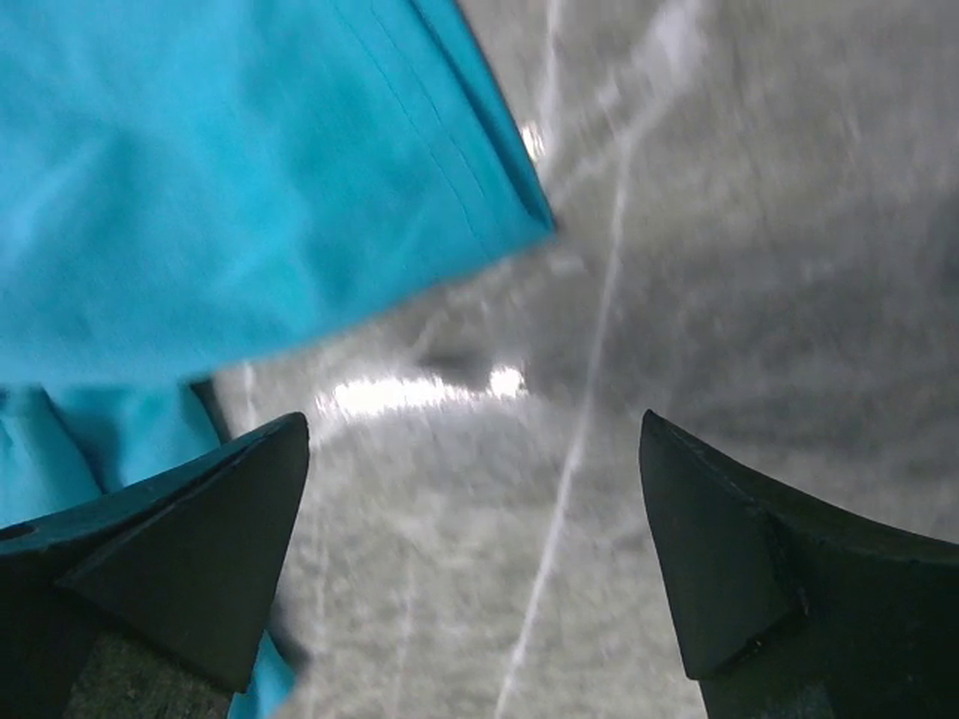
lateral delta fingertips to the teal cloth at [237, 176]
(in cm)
It comes to 6.3 cm left.
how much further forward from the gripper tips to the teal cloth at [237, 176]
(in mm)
Estimated 56 mm.
